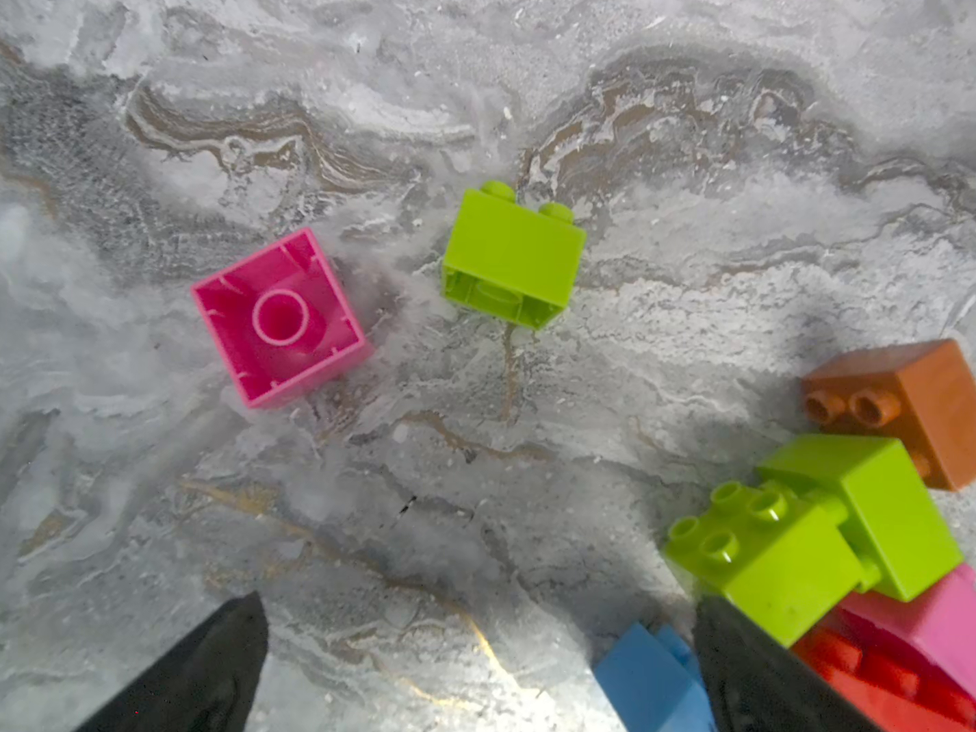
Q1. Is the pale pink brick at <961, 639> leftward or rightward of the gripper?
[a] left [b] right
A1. b

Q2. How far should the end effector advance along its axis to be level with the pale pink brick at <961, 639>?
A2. 0.8 centimeters

